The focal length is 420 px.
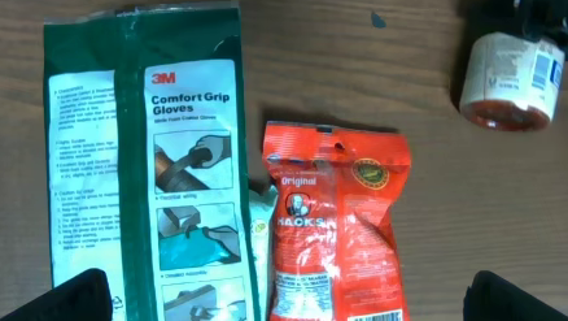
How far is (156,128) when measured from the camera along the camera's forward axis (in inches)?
10.76

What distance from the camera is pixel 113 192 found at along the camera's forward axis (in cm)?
27.3

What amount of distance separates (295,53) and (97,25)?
14.5 centimetres

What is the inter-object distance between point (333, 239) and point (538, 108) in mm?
176

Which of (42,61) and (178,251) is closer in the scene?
(178,251)

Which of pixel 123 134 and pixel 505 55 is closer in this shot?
pixel 123 134

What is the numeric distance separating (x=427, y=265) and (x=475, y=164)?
9.5cm

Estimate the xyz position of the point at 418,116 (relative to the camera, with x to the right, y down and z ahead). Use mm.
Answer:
(112, -37, 350)

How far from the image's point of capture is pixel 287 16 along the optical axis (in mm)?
332

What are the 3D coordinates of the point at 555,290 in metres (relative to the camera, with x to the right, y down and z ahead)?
(0.237, 0.113, 0.368)

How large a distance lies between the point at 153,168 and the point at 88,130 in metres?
0.053

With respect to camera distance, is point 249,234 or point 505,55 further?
point 505,55

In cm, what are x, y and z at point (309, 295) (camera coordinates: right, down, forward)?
(1.7, 9.3, 29.4)

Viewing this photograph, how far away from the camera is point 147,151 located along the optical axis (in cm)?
27.2

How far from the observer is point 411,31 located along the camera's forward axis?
353 mm

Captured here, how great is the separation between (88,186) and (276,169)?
0.409ft

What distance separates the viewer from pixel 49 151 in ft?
0.929

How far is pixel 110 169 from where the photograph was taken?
27.4cm

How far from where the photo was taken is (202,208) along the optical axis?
0.269 m

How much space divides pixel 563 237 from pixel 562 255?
0.63 inches

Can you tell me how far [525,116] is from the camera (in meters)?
0.313
